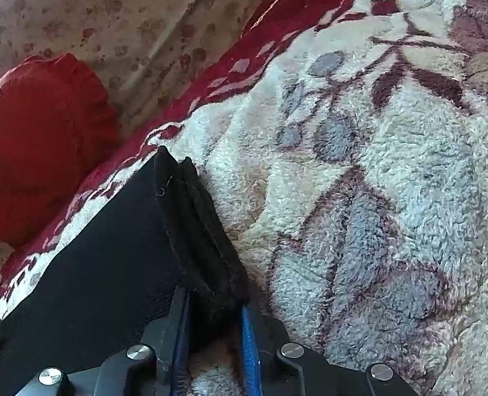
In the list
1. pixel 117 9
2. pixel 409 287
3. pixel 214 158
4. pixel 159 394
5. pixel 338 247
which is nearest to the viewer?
pixel 159 394

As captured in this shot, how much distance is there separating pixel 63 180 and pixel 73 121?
0.332 feet

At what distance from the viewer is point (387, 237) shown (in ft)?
0.320

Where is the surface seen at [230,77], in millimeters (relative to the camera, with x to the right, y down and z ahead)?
(-10, -112, 253)

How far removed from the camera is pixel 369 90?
0.128 metres

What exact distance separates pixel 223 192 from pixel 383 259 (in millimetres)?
91

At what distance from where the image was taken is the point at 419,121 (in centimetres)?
10.1

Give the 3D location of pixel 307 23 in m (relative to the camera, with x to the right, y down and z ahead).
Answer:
(0.061, -0.158, 0.226)

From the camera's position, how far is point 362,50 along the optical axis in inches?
5.83

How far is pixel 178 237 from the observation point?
12.6cm

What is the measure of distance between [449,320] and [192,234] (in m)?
0.110

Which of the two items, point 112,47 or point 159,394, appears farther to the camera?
point 112,47

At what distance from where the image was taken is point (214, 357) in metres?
0.107

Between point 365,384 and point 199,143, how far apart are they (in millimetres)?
180

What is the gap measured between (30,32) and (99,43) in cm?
18.3

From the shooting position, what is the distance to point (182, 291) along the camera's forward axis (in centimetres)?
10.9

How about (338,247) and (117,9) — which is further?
(117,9)

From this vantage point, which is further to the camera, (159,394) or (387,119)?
(387,119)

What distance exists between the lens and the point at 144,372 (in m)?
0.066

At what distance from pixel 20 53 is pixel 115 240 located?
581 mm

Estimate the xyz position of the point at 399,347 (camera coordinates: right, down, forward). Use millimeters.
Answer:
(54, 48, 78)

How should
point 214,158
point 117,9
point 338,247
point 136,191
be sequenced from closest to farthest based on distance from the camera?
point 338,247
point 136,191
point 214,158
point 117,9

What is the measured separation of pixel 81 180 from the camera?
0.436m
